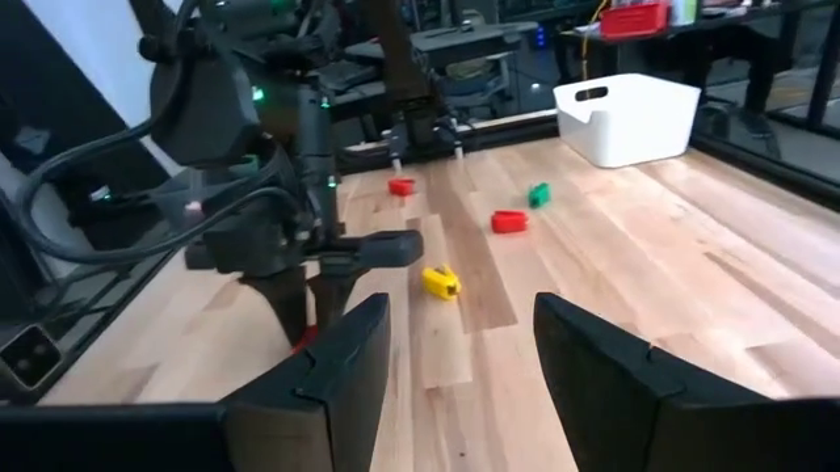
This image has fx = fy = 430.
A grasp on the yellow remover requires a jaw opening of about 35 millimetres.
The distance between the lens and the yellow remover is 379 millimetres.
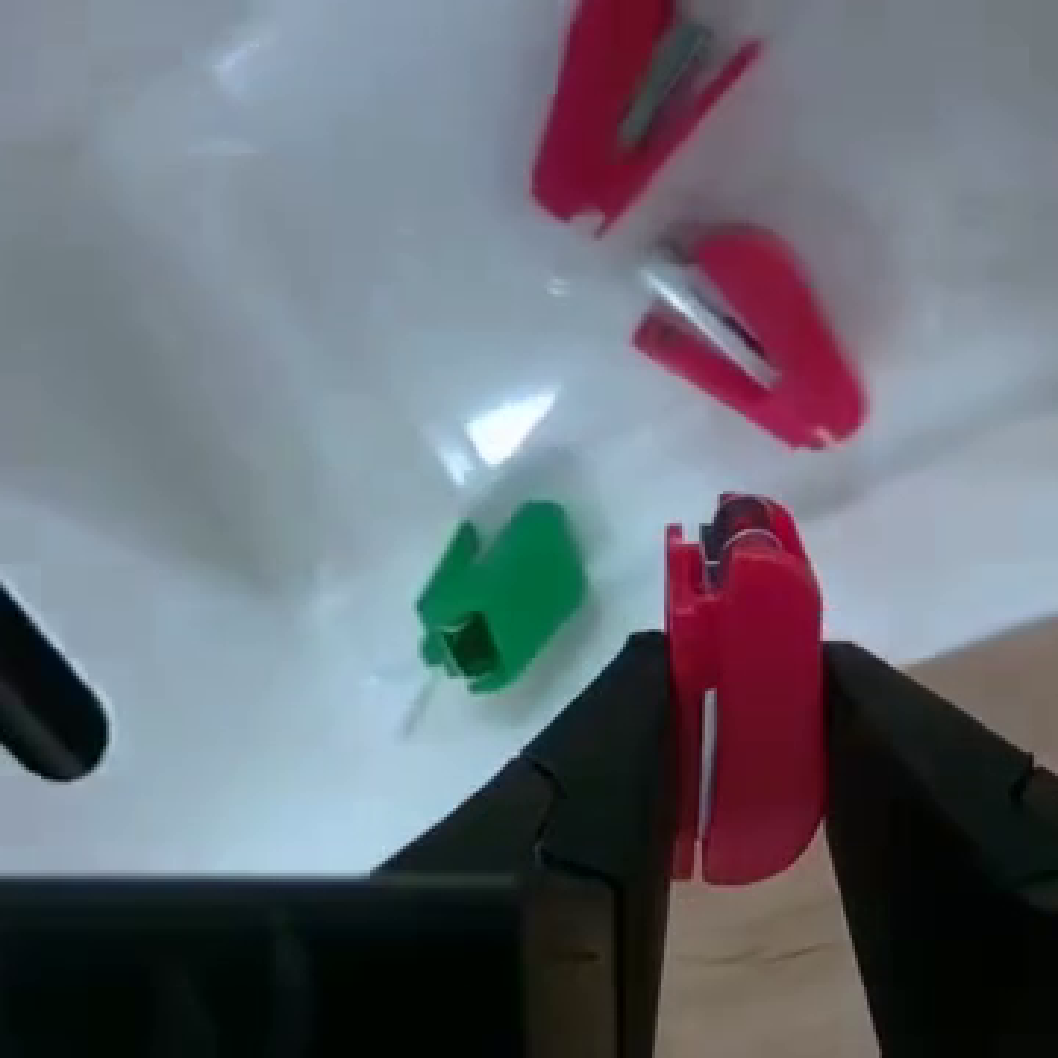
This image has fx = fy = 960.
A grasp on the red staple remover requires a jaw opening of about 14 millimetres.
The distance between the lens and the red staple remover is 92 millimetres.
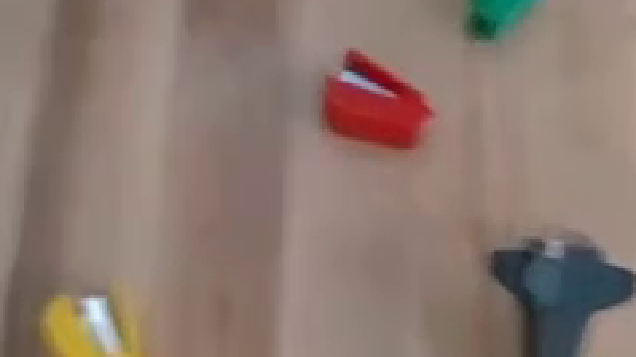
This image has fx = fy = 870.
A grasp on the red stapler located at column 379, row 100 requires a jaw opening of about 28 millimetres.
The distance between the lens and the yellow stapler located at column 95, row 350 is 262 millimetres.
